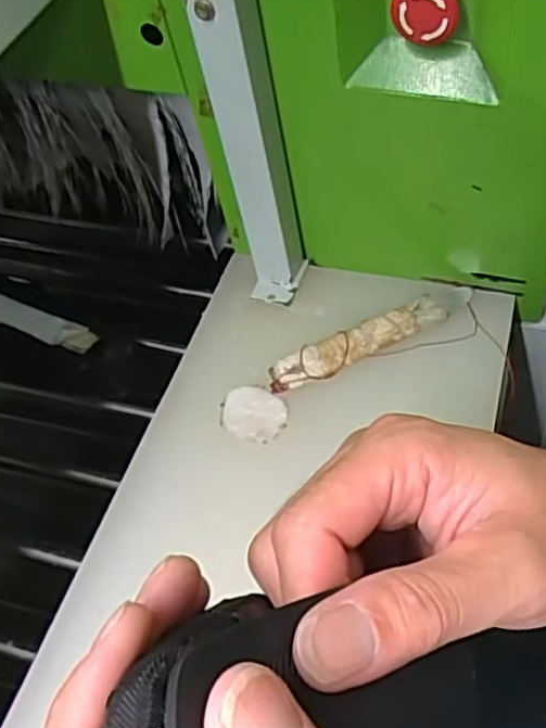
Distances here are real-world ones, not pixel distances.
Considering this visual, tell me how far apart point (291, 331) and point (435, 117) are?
19.6 cm

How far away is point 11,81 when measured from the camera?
556 millimetres

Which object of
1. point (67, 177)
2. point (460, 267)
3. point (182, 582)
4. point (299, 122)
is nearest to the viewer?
point (182, 582)

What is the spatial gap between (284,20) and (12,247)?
0.352 m

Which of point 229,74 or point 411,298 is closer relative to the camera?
point 229,74

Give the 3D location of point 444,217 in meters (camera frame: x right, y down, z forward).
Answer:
(0.123, -0.105, 0.493)

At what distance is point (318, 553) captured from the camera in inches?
7.96

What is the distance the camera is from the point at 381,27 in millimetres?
413

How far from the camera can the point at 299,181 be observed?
521 mm

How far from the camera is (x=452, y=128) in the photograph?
0.429 m

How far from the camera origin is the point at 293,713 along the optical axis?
153 millimetres

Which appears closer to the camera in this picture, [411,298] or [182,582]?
[182,582]

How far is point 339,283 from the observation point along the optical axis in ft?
1.852

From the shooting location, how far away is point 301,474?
1.583ft

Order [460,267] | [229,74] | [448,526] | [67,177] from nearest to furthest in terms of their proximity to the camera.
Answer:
1. [448,526]
2. [229,74]
3. [460,267]
4. [67,177]

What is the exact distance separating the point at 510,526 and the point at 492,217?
324 mm

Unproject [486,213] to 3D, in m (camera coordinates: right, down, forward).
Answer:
(0.150, -0.106, 0.477)

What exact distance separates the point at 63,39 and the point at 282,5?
0.536ft

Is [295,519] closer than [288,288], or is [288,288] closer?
[295,519]

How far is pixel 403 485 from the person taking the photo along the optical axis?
21.5 cm

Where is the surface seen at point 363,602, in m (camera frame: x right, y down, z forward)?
(0.024, 0.062, 0.185)

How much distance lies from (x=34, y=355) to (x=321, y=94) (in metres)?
0.324

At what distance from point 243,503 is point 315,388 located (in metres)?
0.094
